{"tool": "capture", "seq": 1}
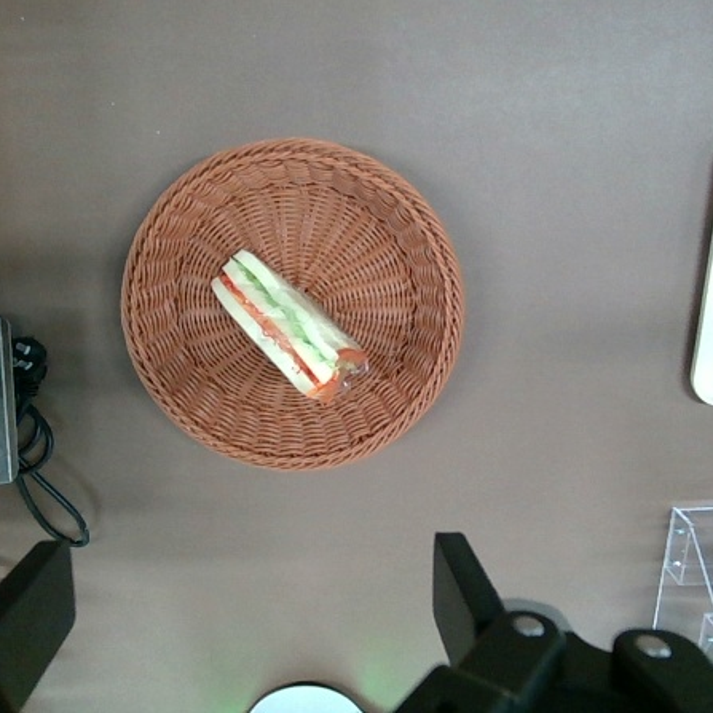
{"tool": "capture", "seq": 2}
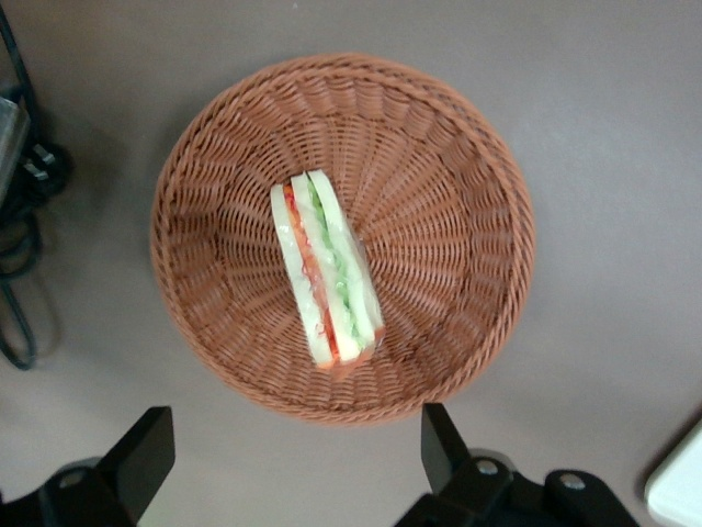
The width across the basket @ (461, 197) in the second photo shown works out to 28.7 centimetres.
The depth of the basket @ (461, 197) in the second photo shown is 34.9 centimetres.
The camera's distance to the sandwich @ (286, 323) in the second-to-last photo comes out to 49.1 centimetres.
